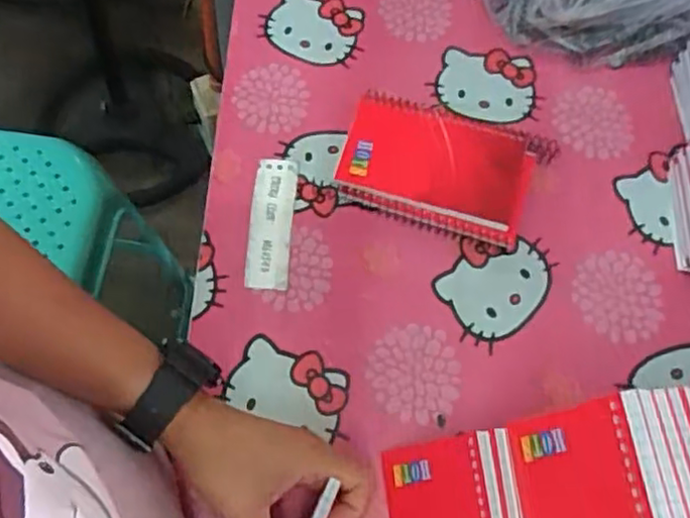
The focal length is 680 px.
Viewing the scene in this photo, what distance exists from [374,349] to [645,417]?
0.186m

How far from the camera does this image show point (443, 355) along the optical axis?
0.479 metres

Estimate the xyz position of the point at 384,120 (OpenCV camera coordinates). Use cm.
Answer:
(3.0, -10.7, 52.7)

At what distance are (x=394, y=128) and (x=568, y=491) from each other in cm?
28.6

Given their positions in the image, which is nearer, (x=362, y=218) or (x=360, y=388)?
(x=360, y=388)

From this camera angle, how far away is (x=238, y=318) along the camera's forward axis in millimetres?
475

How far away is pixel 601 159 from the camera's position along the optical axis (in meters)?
0.556

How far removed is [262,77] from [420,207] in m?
0.174

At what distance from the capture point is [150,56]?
1472mm

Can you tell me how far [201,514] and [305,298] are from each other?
15.9 cm

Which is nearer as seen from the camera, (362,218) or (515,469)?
(515,469)

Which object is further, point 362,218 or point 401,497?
point 362,218

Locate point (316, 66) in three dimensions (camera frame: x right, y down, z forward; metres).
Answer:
(-0.025, -0.163, 0.567)

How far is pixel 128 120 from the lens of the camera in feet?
4.895

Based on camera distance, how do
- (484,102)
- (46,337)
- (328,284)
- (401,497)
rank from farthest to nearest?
(484,102) → (328,284) → (401,497) → (46,337)

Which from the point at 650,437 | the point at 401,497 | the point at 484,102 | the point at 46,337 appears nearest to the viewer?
the point at 650,437

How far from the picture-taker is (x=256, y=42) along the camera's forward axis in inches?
22.47

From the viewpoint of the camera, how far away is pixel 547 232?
20.42 inches

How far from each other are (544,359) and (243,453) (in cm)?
22.4

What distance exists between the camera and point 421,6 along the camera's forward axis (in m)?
0.598

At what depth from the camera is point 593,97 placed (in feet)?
1.878

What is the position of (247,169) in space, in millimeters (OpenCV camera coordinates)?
(-77, -71, 524)

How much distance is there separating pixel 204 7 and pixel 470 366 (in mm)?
646
